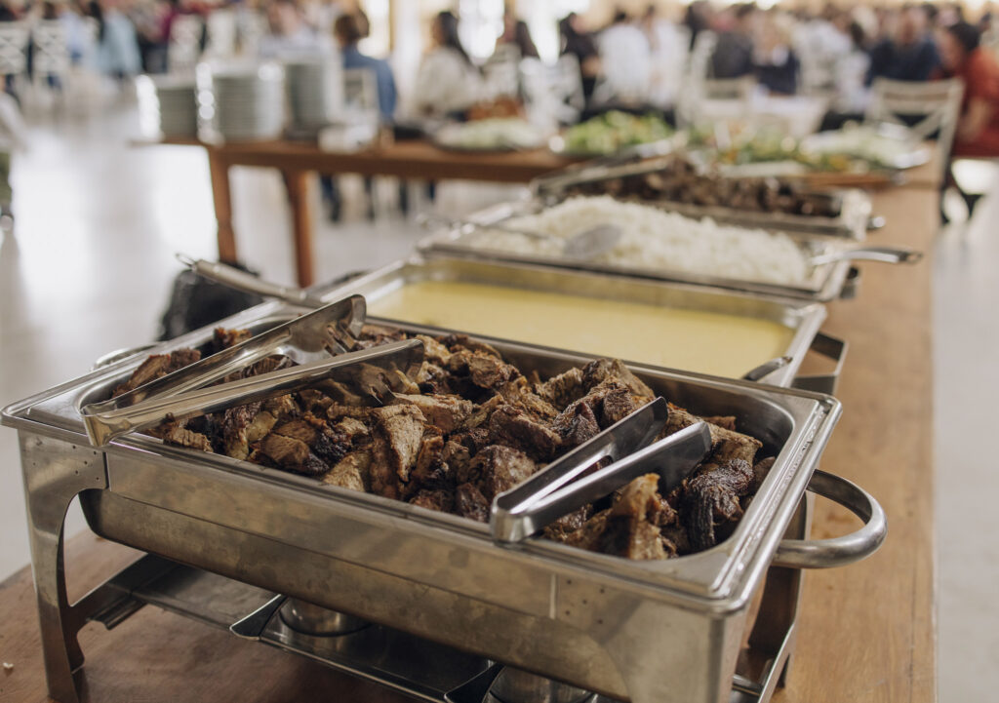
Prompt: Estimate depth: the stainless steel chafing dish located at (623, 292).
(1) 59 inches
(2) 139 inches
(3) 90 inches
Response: 1

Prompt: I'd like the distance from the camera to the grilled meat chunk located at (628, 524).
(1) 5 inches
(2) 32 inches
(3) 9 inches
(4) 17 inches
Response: 2

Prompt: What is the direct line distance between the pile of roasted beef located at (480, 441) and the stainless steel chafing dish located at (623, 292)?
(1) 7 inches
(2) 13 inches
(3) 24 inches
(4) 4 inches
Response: 3

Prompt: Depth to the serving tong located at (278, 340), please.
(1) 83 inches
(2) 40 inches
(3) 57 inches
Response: 2

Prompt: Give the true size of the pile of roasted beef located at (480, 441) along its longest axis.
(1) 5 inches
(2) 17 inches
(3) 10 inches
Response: 2

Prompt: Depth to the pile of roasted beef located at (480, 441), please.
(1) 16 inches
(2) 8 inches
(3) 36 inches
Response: 3

